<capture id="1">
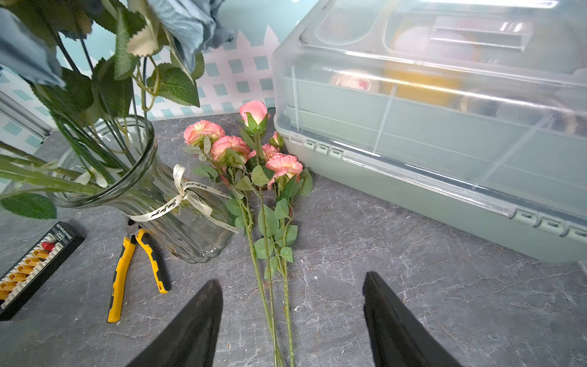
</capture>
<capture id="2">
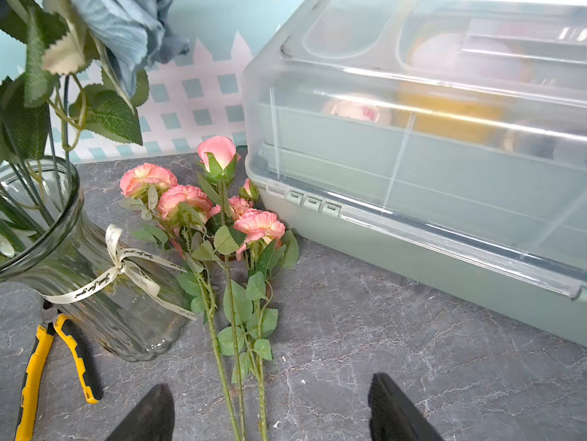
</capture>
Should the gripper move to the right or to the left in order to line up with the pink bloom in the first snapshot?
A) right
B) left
B)
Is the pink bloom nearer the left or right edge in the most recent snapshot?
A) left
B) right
A)
